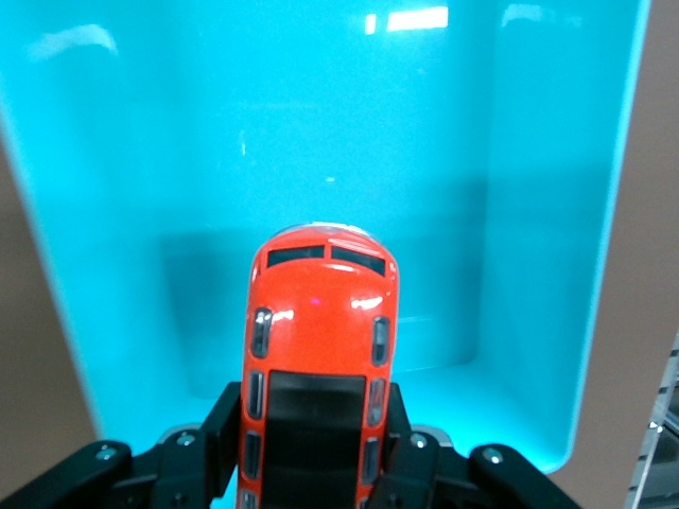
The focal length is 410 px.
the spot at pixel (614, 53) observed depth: 179 mm.
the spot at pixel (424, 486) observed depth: 91 mm.
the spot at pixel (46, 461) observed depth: 300 mm.
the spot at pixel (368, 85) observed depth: 250 mm.
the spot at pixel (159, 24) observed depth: 221 mm.
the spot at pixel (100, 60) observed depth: 199 mm.
